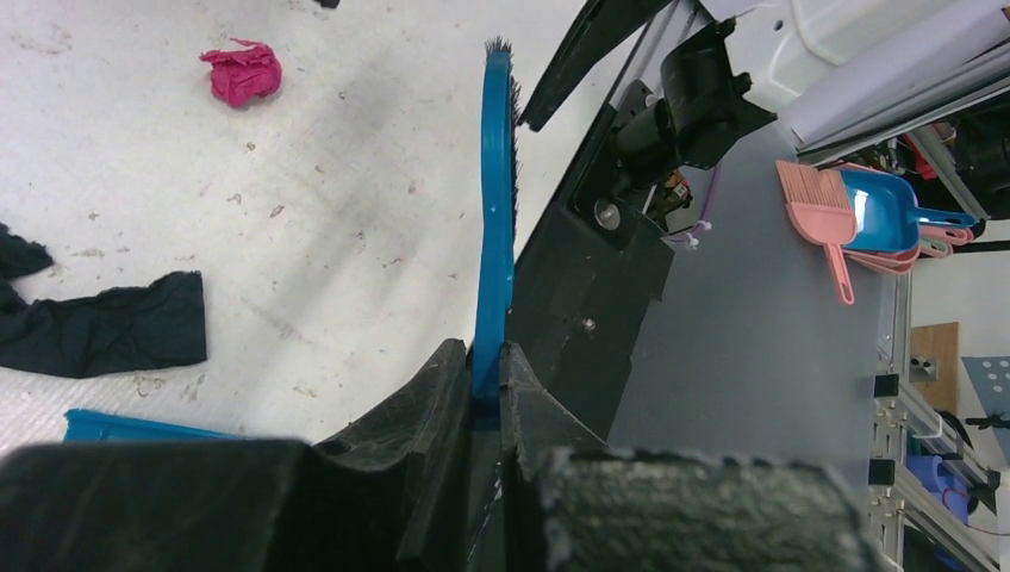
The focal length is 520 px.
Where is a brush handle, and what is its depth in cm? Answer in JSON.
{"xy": [833, 249], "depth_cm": 66.4}
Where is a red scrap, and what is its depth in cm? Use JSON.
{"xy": [247, 68], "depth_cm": 31.7}
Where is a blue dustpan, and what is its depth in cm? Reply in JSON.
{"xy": [881, 196], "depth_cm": 70.6}
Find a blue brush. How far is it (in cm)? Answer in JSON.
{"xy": [496, 227], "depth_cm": 16.7}
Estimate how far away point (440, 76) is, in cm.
41.7
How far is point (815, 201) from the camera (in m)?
0.669
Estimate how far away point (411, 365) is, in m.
0.346
